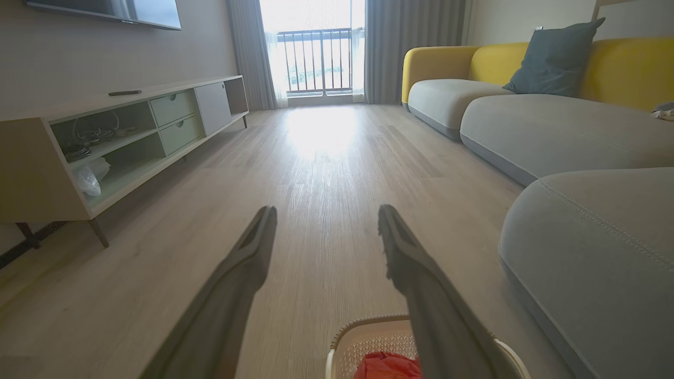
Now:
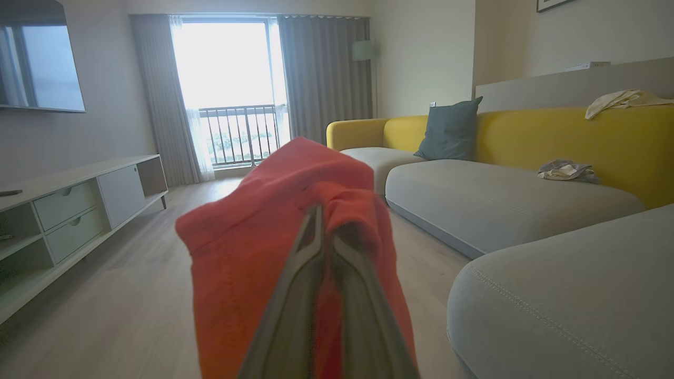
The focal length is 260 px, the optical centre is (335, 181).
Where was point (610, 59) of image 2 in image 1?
out of view
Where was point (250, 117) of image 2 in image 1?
[326, 42]
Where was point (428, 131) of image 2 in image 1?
[526, 60]
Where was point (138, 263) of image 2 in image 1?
[227, 165]
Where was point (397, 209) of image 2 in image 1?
[470, 145]
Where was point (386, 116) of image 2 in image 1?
[477, 44]
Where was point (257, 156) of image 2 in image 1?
[328, 85]
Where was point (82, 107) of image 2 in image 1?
[178, 24]
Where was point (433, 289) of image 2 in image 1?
[492, 219]
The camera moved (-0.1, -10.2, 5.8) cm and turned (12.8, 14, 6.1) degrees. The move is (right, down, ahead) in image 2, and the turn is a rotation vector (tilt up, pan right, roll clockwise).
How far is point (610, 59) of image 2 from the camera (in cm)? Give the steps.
Same point in image 1: out of view, so can't triangulate
Depth by eye ≈ 142.7 cm
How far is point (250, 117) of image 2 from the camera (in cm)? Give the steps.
Same point in image 1: (326, 42)
Lens distortion: small
Without the rotation = (326, 42) rotated by (-12.8, -14, -6.1) degrees = (253, 111)
Disparity in y = 111 − 117 = -6 px, too small to triangulate
Depth by eye ≈ 347.4 cm
